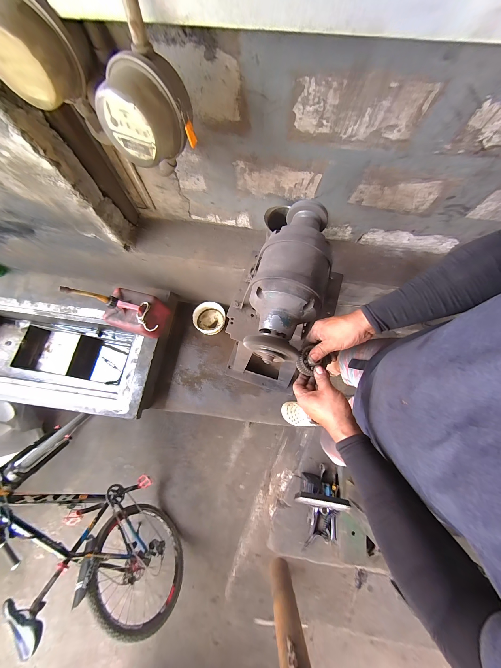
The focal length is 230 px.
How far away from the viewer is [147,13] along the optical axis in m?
0.425

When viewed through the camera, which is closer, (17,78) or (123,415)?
(17,78)

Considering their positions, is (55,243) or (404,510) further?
(55,243)

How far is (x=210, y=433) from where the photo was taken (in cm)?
203.0

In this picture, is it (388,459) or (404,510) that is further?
(388,459)

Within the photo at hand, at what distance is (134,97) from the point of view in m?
0.428

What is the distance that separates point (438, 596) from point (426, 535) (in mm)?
52

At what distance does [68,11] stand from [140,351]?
1.151 meters

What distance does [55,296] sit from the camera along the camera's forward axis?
1376 millimetres

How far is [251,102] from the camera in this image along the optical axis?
23.55 inches

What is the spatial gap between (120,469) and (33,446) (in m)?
0.721

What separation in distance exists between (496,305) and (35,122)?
1038 millimetres

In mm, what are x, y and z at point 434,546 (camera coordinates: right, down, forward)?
(226, 261, 278)

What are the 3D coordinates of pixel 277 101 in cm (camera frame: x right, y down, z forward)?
(7.2, -60.5, 59.0)

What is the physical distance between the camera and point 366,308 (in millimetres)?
418

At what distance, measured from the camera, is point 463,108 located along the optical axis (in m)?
0.545

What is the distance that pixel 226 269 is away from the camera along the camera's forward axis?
1.055 m

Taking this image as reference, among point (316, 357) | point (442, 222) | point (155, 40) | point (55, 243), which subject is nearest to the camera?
point (316, 357)

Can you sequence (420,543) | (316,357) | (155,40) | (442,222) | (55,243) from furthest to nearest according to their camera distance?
(55,243) > (442,222) > (155,40) > (316,357) > (420,543)

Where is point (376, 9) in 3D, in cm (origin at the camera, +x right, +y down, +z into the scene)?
(22.3, -57.4, 40.0)

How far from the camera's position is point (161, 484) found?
1.885 metres

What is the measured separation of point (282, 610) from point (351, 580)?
2.486 ft

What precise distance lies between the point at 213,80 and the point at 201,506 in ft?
7.944
